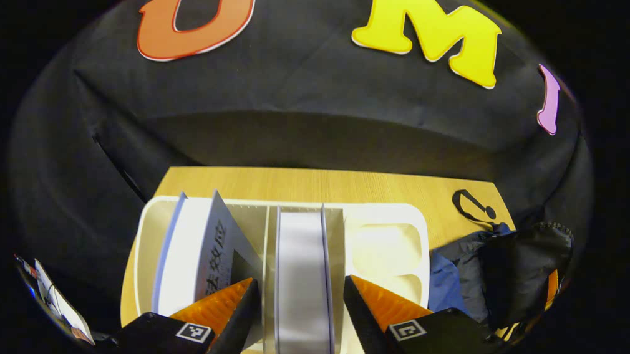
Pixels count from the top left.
A straight line from the surface at (197, 130) to the surface at (211, 144) would be 2 inches long.
The surface at (367, 257) is at a depth of 7 inches.
Of the surface at (256, 160) and the surface at (213, 114), the camera is farther from the surface at (256, 160).
Measured from the camera, the surface at (197, 130) is 15 inches away.
The surface at (159, 193) appears at a camera distance of 16 inches.
